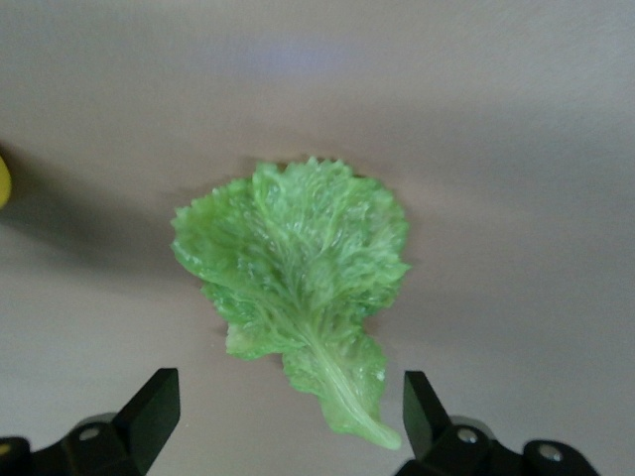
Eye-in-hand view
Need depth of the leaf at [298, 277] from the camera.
That's 190 millimetres.

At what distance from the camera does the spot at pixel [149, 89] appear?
Depth: 170 millimetres.

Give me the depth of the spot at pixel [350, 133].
177 millimetres or so.

